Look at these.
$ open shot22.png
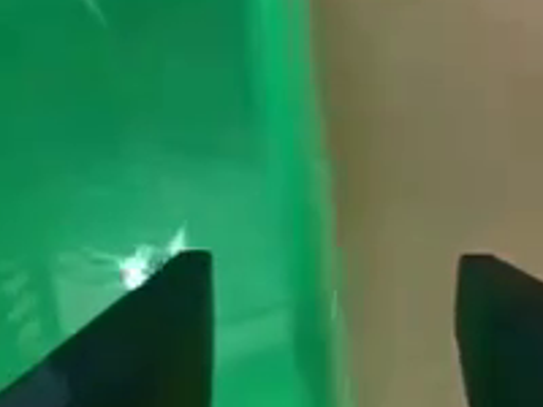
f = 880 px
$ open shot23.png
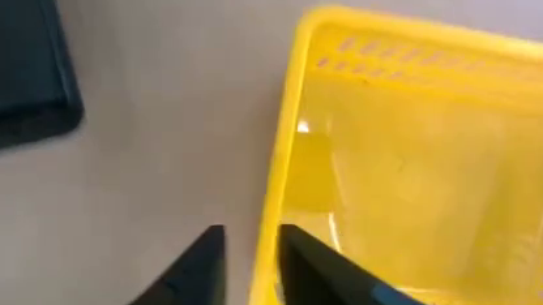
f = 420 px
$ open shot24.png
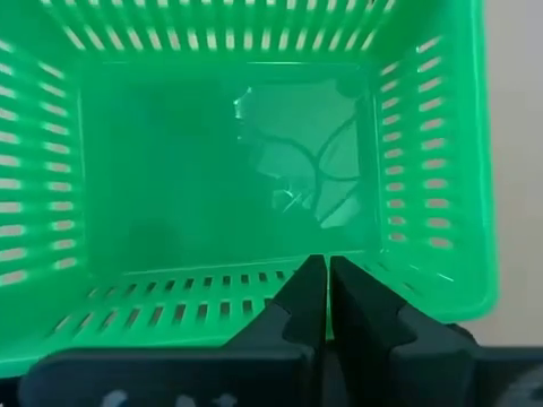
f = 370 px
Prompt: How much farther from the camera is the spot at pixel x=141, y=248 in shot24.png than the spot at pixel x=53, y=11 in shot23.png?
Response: 1.8 inches

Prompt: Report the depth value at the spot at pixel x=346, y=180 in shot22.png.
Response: 6.9 inches

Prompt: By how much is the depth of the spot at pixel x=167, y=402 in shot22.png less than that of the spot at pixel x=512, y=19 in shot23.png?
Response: 4.6 inches

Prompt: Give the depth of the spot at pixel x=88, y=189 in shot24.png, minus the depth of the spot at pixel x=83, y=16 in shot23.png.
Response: 1.4 inches

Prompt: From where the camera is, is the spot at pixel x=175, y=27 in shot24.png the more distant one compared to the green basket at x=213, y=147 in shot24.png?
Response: nope

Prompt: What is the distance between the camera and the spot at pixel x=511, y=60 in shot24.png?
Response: 9.0 inches

